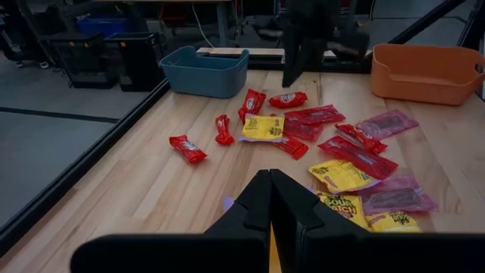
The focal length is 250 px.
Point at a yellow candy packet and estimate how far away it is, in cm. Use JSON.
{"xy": [263, 127], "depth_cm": 46.6}
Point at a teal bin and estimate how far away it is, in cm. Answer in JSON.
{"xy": [202, 76], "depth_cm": 55.7}
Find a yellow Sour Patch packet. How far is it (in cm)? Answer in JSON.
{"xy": [345, 204], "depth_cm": 30.9}
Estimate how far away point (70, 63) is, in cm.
253.4
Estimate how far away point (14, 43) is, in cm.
310.5
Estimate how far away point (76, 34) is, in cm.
245.2
